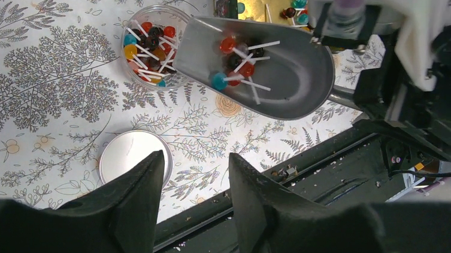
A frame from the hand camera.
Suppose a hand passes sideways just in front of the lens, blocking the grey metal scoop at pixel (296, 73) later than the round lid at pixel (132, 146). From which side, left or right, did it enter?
left
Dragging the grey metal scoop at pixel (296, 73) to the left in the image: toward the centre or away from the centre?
toward the centre
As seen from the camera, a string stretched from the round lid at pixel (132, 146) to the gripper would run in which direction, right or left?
right
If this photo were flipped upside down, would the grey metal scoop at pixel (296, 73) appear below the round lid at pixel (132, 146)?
yes
